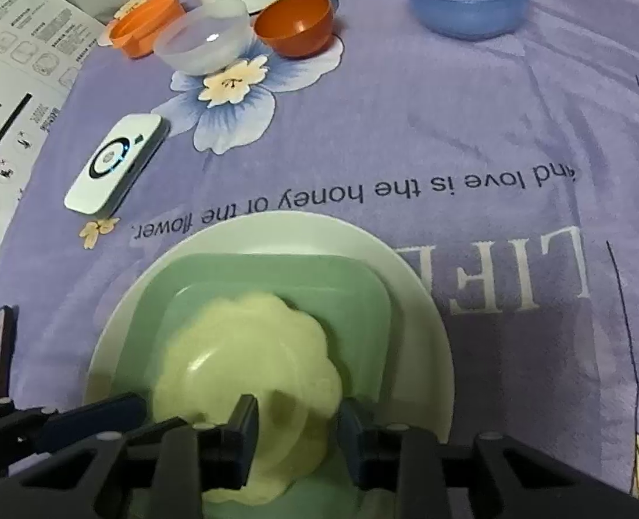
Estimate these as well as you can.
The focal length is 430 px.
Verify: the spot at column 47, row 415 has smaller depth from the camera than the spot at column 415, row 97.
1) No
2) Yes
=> 2
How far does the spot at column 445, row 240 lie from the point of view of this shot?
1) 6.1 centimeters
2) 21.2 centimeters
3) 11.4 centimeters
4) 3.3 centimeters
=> 2
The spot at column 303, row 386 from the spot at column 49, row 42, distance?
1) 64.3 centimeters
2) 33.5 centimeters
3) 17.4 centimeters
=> 1
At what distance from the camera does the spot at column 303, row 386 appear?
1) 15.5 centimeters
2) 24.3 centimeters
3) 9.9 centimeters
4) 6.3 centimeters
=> 1
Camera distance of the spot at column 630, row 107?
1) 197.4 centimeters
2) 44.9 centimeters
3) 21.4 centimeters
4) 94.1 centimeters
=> 3
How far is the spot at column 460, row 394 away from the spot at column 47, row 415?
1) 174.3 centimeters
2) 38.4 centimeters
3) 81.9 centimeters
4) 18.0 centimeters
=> 4
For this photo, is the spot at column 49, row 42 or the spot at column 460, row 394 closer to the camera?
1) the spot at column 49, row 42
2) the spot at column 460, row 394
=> 2
